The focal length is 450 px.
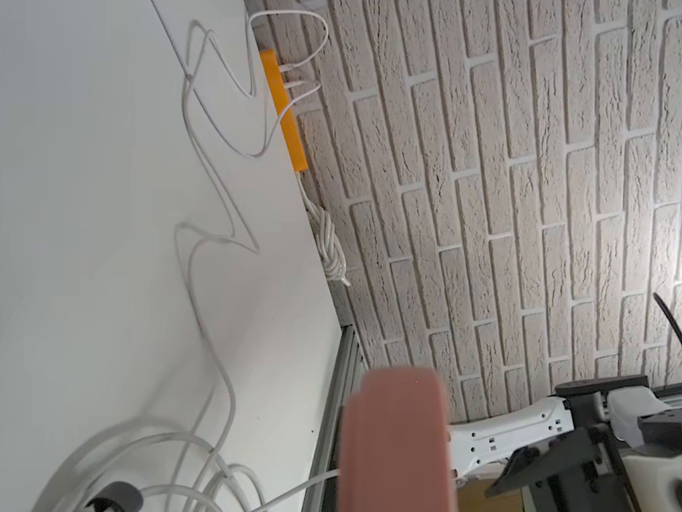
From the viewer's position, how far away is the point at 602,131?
65.4cm

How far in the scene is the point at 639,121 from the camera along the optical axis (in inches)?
25.35

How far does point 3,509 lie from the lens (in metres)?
0.191

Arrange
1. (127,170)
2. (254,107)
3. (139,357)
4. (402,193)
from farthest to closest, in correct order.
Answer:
(402,193)
(254,107)
(127,170)
(139,357)

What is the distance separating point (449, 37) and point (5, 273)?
59.5cm

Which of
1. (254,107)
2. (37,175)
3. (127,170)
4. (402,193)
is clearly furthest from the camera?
(402,193)

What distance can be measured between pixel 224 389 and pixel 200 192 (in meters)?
0.152

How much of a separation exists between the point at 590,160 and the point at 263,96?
0.480 metres

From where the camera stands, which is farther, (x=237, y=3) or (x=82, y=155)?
(x=237, y=3)

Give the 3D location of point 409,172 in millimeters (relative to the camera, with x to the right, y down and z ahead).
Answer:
(110, -115, 709)

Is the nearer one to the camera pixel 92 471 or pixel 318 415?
pixel 92 471

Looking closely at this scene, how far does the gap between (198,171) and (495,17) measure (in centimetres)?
46.2

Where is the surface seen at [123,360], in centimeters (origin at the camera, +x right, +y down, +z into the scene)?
(-12.2, 5.8, 27.4)

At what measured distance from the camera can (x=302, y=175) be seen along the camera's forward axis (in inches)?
28.98

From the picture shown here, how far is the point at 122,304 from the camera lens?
285 millimetres

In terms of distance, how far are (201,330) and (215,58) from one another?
0.277 metres

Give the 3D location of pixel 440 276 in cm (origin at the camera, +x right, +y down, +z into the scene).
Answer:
(17.2, 3.5, 75.1)

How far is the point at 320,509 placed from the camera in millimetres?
486

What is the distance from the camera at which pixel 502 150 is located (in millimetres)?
682

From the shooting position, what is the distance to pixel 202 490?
1.001 ft

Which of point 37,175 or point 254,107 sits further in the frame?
point 254,107

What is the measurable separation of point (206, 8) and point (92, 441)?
0.415 m

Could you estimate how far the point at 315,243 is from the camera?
2.311 feet
